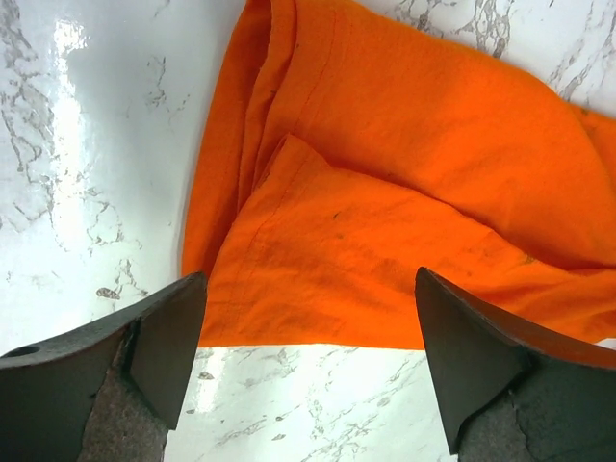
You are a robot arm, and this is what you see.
### To place the marble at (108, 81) at the orange cloth at (375, 151), would a person move it down or up in the picture?
down

### which way does the orange cloth at (375, 151) need to move to get to the marble? left or right?
left

### Would a 2.3 cm advance along the gripper axis move the fingertips beyond the level of the marble? (Y/N)
N

